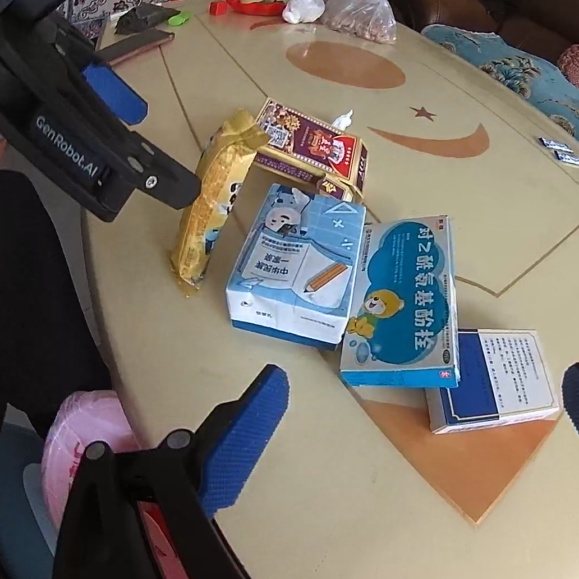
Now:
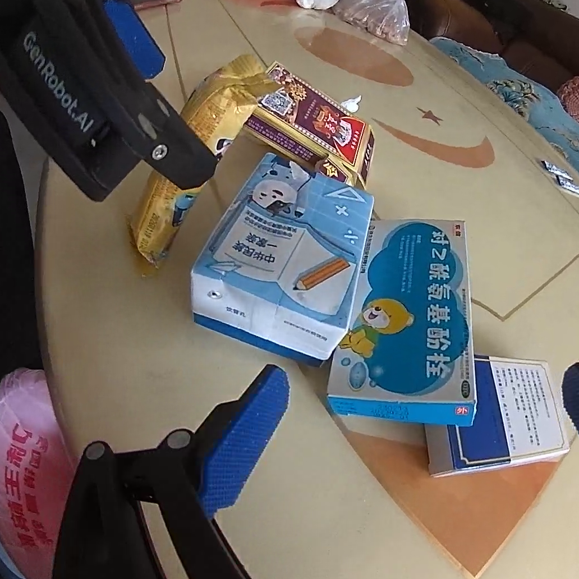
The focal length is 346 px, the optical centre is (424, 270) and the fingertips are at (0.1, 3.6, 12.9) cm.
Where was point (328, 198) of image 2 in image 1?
[326, 215]
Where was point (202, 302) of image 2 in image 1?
[237, 310]
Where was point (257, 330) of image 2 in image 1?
[282, 326]
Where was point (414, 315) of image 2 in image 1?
[404, 301]
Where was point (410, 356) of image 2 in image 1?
[402, 333]
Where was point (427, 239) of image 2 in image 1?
[415, 236]
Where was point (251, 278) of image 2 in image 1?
[271, 288]
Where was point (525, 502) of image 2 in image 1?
[523, 456]
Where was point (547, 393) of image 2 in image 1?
[536, 357]
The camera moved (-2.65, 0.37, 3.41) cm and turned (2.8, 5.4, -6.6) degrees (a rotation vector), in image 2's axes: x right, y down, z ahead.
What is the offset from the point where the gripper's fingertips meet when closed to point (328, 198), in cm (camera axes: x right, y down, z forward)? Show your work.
Match in image 1: (326, 215)
Lens distortion: small
Without the rotation = (326, 215) rotated by (-2.8, -5.4, 6.6) degrees = (297, 218)
Shift in x = 297 - 328 = -31 px
Pixels from centre = 297 - 424 = -127 px
Depth = (focal length × move right - pixels from centre × move ahead) / shift = (346 × (-2.65) - (-127) × 3.41) / (-31) = (-916.9 - (-433.07)) / (-31) = -483.83 / (-31) = 15.6 cm
Right of the camera ≈ -4.5 cm
Down from the camera ≈ -3.4 cm
Offset = (right, down, depth) - fingertips = (-4.5, -3.4, 15.6) - (0.1, 3.6, 12.9) = (-4.6, -7.0, 2.7) cm
Would the fingertips close on that exact spot? no
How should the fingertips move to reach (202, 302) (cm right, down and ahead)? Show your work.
Match in image 1: (237, 310)
Lens distortion: too large to triangulate
Depth by eye ≈ 11.7 cm
Right of the camera ≈ -8.9 cm
Down from the camera ≈ 1.3 cm
Offset = (right, down, depth) - fingertips = (-8.9, 1.3, 11.7) - (0.1, 3.6, 12.9) = (-9.0, -2.3, -1.2) cm
Would the fingertips close on that exact spot? no
